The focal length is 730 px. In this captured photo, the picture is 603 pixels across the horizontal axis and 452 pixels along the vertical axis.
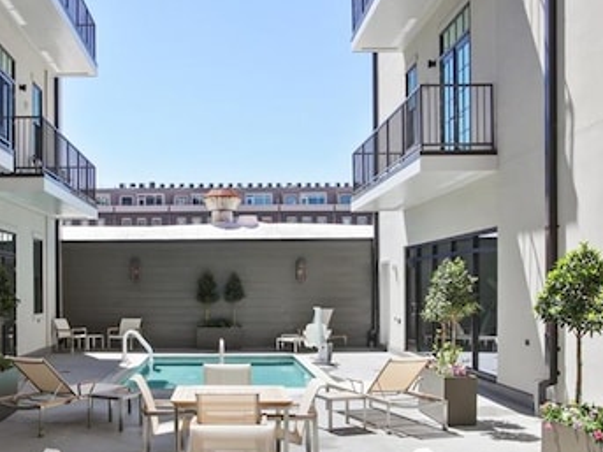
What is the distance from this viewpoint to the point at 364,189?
1604cm

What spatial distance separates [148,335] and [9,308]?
971 cm

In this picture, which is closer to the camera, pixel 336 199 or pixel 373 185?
pixel 373 185

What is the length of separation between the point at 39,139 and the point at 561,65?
381 inches

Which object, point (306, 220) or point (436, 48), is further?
point (306, 220)

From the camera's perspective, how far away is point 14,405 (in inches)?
348

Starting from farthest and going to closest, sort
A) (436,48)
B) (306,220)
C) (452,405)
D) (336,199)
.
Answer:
(336,199) > (306,220) > (436,48) > (452,405)

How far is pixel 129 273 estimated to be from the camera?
19.7m

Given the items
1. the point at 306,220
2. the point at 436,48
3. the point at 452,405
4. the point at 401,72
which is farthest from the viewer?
the point at 306,220

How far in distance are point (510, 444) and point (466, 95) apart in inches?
255

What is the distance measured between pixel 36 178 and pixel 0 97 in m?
2.10

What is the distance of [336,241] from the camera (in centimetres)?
2018

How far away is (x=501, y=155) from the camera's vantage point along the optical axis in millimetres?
11402

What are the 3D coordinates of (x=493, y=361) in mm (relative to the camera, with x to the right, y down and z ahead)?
(3067, 2206, 12210)

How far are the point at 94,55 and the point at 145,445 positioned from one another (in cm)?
1409

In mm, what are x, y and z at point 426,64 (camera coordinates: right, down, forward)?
(2472, -3249, 15380)

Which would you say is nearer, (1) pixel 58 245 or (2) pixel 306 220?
(1) pixel 58 245

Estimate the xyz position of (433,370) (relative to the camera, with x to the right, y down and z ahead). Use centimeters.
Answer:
(172, 192, 988)

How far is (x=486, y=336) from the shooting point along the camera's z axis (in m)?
12.5

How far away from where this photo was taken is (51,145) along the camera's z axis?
14836 millimetres

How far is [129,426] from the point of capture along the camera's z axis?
9003 mm

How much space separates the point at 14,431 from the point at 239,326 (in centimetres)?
1137

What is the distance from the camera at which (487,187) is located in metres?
12.2
